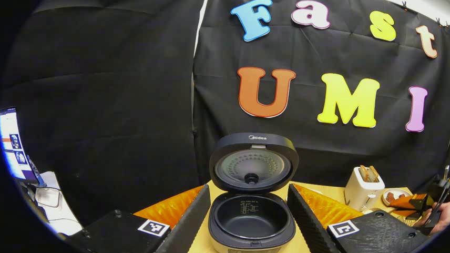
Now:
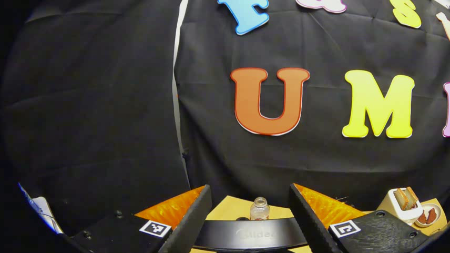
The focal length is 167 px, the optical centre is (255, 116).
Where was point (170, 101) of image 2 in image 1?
[188, 88]
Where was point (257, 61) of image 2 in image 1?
[258, 62]
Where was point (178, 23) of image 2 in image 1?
[198, 26]
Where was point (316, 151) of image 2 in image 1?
[297, 131]
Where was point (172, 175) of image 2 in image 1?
[182, 150]
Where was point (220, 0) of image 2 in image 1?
[232, 11]
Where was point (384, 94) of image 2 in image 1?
[351, 93]
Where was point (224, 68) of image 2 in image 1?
[232, 66]
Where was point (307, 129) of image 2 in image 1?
[291, 114]
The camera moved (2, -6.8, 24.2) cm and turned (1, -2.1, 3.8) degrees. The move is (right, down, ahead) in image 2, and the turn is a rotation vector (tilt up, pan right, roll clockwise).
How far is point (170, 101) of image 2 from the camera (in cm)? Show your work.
In image 1: (188, 88)
Lens distortion: too large to triangulate
Estimated depth ~ 74.6 cm
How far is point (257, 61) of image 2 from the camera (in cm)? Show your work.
In image 1: (258, 62)
Lens distortion: too large to triangulate
Estimated depth ~ 69.6 cm
